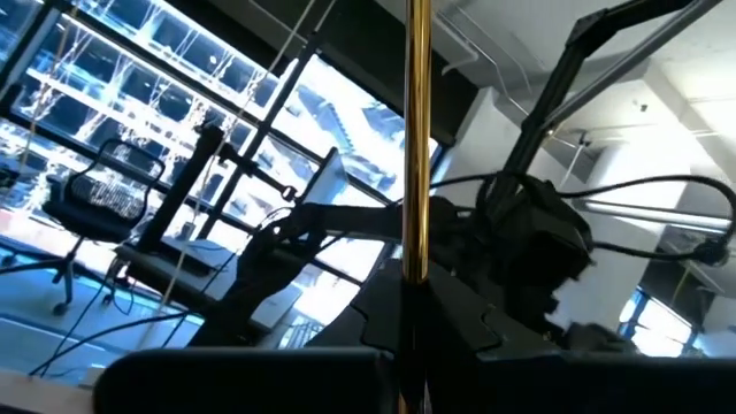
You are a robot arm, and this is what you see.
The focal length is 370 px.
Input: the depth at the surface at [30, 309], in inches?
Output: about 84.6 inches
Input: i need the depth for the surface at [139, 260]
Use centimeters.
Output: about 96.0 centimeters
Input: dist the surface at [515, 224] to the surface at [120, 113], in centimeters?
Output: about 339.8 centimeters
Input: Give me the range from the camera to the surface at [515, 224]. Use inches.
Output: about 12.3 inches
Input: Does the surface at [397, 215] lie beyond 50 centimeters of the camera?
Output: nope
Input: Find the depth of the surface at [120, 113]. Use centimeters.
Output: about 288.2 centimeters
